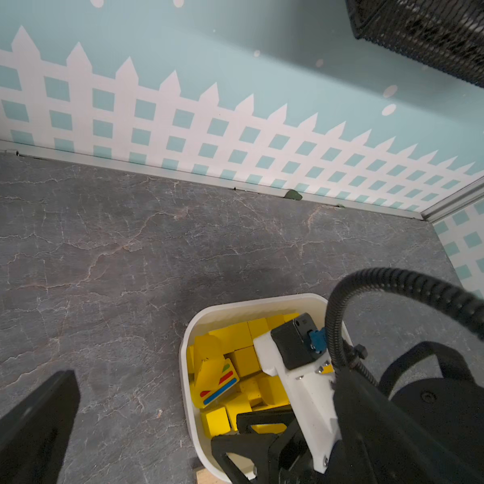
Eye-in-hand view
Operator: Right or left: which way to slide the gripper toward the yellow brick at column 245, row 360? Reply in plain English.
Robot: The lateral correction needed for the yellow brick at column 245, row 360 is to the right.
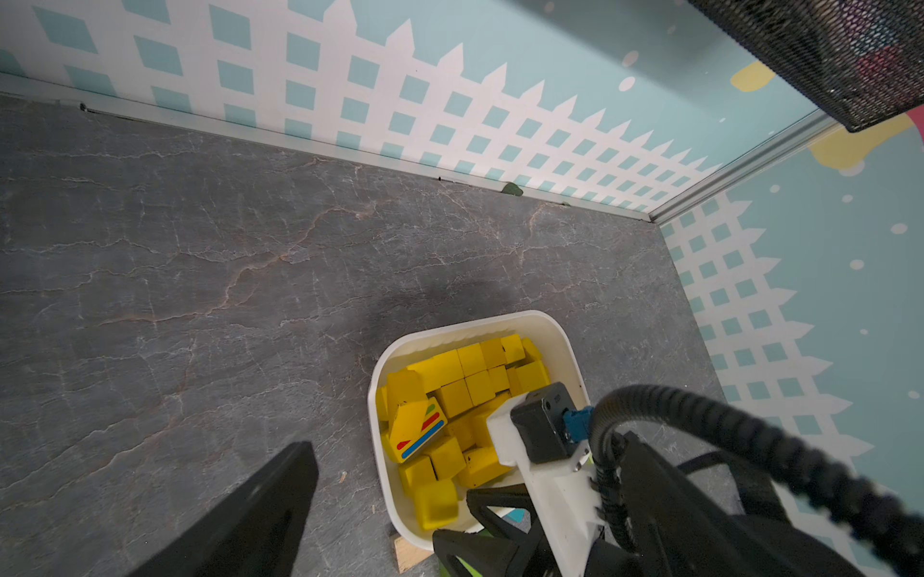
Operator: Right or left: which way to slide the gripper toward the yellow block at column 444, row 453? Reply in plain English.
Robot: The lateral correction needed for the yellow block at column 444, row 453 is to the left.
